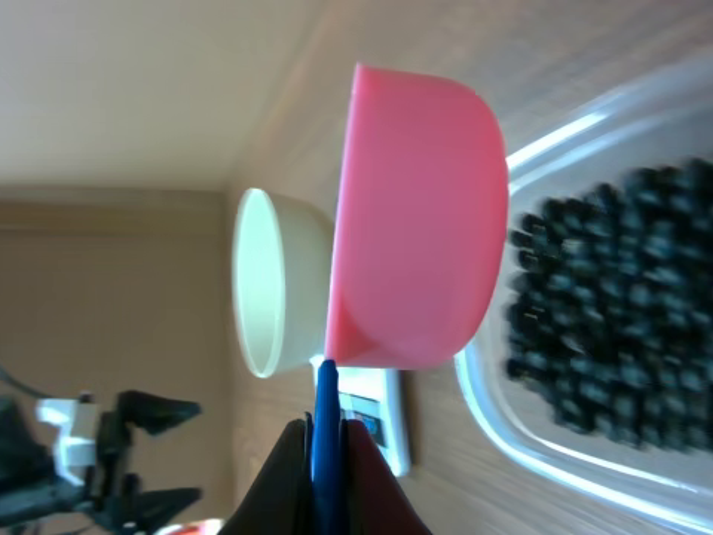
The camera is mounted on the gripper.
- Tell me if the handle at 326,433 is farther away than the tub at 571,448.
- no
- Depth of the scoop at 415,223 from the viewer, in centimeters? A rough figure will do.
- 10 centimetres
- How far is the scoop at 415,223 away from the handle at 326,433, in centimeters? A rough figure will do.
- 5 centimetres
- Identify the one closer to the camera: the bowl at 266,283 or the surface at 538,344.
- the surface at 538,344
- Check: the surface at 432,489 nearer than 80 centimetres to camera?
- yes
